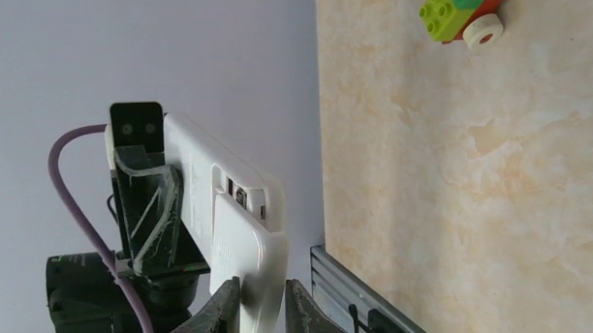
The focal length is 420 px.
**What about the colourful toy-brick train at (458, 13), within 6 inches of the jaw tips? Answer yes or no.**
No

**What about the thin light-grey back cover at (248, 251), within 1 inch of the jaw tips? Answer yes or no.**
Yes

